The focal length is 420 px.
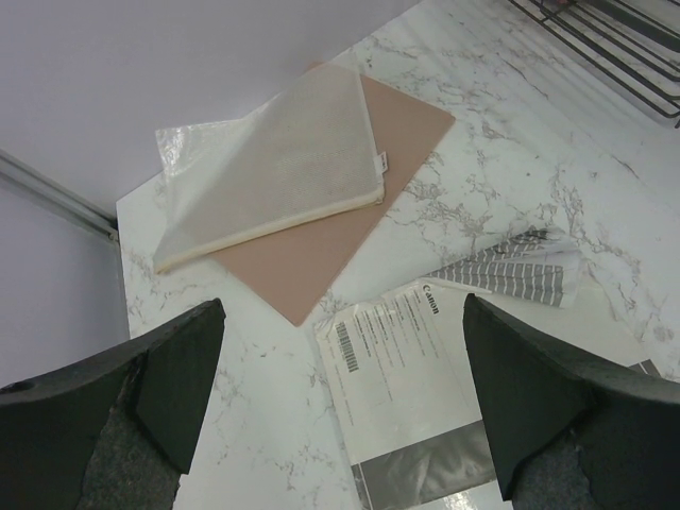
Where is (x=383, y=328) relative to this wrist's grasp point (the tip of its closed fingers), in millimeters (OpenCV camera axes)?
(37, 51, 253)

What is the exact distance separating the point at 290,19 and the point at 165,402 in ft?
1.898

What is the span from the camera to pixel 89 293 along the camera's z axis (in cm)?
58.9

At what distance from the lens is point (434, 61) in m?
0.545

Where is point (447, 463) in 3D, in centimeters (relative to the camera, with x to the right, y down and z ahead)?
(8.3, 16.9, 33.8)

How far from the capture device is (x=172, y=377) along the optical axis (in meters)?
0.107

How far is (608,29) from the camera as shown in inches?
18.35

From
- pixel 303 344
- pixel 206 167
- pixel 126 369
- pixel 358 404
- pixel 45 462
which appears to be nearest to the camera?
pixel 45 462

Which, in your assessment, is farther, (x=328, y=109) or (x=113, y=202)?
(x=113, y=202)

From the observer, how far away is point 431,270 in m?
0.424

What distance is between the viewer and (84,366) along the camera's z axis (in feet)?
0.291

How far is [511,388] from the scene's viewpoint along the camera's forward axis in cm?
10.6

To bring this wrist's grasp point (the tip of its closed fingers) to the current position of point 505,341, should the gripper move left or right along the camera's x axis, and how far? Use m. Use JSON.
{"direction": "right", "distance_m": 0.044}

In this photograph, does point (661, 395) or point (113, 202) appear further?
point (113, 202)

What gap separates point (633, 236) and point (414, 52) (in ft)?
1.197

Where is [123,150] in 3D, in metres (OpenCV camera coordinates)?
(-0.328, -0.157, 0.609)

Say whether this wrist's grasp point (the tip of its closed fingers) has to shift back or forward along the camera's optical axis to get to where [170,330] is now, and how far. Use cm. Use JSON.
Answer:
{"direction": "back", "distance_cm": 3.8}

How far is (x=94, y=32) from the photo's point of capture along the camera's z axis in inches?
18.91

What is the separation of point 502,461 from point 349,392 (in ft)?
0.948

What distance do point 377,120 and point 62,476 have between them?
50.8 cm

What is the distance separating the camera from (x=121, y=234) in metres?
0.633

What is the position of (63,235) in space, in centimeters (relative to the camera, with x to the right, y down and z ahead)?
(-41.3, -3.1, 60.2)

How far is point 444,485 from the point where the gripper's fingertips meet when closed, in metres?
0.261

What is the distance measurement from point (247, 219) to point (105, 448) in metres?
0.455

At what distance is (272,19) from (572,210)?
17.38 inches

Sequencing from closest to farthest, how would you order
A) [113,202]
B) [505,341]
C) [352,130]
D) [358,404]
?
[505,341] < [358,404] < [352,130] < [113,202]

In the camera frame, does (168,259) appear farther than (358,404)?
Yes
